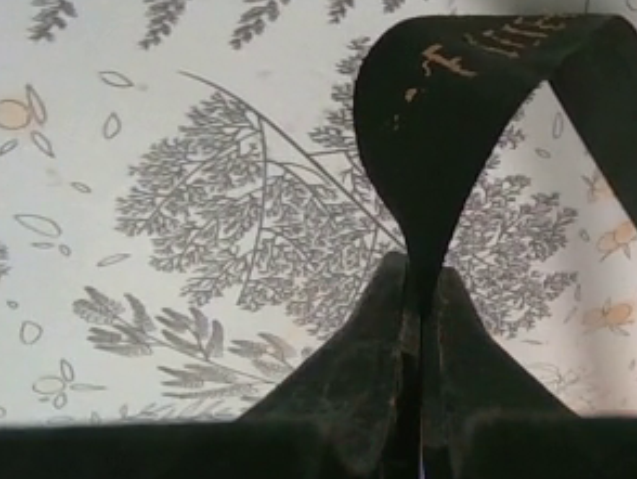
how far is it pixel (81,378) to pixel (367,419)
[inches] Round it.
approximately 7 inches
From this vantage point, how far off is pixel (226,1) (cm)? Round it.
approximately 17 centimetres
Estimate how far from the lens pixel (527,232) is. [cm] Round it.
approximately 25 centimetres
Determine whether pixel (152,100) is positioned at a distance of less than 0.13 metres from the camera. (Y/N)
N
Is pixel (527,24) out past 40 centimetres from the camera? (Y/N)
N
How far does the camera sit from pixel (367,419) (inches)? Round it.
approximately 3 inches
